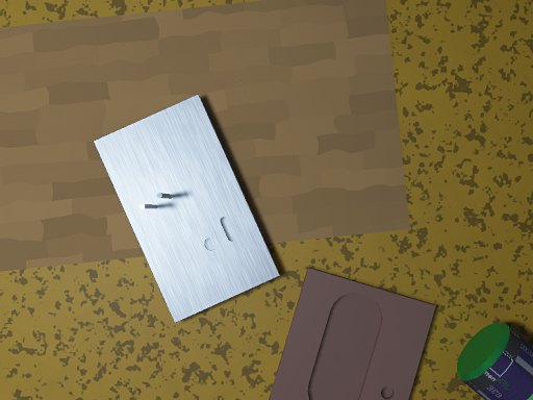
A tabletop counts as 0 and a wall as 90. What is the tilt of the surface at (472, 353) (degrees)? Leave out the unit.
90
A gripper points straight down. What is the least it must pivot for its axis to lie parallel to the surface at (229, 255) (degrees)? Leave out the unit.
90
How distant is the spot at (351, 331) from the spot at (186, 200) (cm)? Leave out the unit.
20
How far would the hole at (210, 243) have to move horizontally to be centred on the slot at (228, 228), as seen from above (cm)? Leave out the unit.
2
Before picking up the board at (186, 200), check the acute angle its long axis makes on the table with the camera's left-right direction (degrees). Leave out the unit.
66
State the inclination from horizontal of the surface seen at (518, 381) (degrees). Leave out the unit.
3
